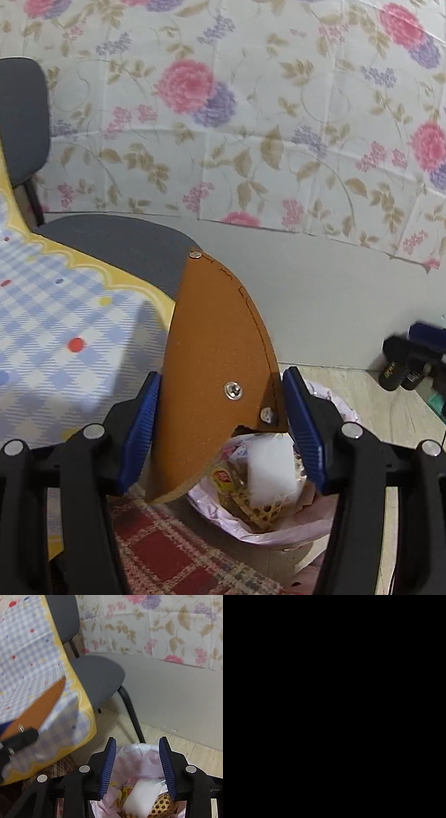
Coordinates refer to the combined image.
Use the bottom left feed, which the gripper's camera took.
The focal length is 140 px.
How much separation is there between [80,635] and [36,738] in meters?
0.717

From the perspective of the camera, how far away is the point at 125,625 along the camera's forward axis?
1.673 feet

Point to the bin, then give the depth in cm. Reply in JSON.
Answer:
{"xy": [97, 811], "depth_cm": 28.0}

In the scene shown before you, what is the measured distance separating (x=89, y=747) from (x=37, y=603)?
776 millimetres

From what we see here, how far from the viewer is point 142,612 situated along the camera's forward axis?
42.6 centimetres

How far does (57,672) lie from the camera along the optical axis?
48.5cm

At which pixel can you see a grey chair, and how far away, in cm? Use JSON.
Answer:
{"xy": [97, 677], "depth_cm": 35.1}

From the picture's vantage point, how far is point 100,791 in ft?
0.226

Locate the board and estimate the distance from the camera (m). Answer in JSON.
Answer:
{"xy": [41, 705], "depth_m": 0.174}

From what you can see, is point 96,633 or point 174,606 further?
point 96,633

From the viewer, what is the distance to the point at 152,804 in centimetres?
31.3

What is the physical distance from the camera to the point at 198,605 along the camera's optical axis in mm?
288

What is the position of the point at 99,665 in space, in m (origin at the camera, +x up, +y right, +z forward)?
(0.115, -0.037, 0.403)

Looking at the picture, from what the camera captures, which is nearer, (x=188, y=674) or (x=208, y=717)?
(x=188, y=674)

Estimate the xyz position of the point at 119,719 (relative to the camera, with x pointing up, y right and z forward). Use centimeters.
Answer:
(-8.2, 4.8, 89.3)

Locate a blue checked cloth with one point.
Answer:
[6, 659]

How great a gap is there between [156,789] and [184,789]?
36.3 cm

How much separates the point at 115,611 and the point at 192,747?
72.6cm

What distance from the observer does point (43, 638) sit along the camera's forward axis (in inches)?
19.66

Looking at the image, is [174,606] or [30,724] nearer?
[30,724]

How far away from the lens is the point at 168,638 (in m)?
0.428

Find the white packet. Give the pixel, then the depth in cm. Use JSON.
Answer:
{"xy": [142, 796], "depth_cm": 33.4}
